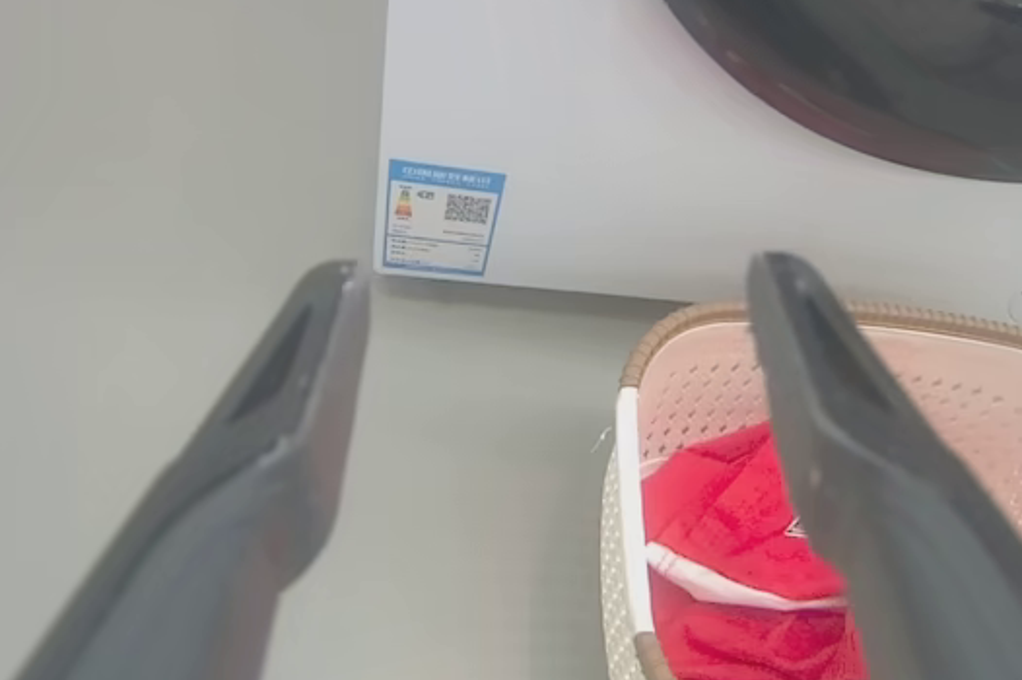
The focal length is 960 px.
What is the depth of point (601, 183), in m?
0.568
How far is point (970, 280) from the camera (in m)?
0.657
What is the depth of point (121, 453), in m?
0.558
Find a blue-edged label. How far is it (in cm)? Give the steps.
Location: (442, 199)
Edge pixels: (386, 213), (494, 225)
Size in pixels = √((494 - 386)² + (225 - 213)²) = 109 px
True size ≈ 6.7 cm
Depth = focal length × true size / size in pixels = 960 × 6.7 / 109 = 59.0 cm
